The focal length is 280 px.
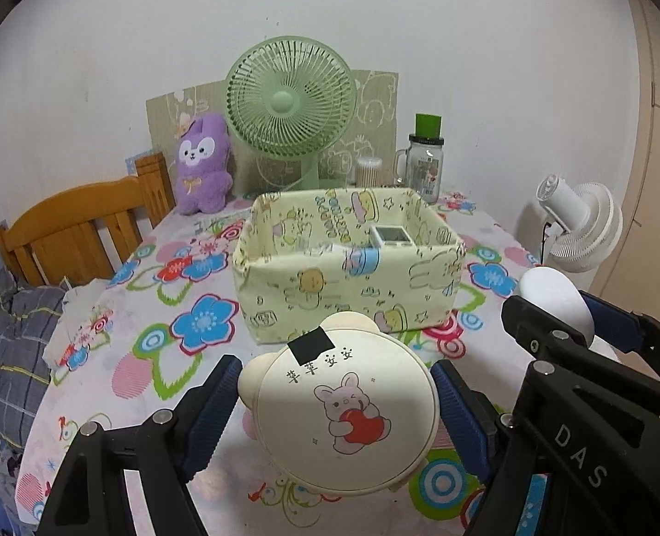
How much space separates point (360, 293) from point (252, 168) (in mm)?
515

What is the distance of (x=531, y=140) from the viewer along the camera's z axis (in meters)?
0.616

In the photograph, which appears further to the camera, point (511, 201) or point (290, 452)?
point (511, 201)

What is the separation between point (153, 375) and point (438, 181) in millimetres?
577

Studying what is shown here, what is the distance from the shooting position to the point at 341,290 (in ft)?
0.757

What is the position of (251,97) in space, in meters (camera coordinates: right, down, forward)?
(-0.123, -0.268, 0.375)

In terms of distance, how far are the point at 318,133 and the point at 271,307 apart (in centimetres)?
30.7

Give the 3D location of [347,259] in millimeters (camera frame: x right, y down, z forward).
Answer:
(13, -6, 214)

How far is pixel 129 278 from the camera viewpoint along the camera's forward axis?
0.378m

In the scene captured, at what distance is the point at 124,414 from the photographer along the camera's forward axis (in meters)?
0.190

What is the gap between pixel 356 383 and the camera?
0.106m

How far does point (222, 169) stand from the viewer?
0.552 meters

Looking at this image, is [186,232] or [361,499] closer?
[361,499]

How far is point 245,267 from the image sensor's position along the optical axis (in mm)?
208

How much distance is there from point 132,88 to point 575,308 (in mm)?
851

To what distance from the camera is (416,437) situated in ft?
0.284

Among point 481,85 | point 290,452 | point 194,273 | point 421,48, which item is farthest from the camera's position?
point 481,85
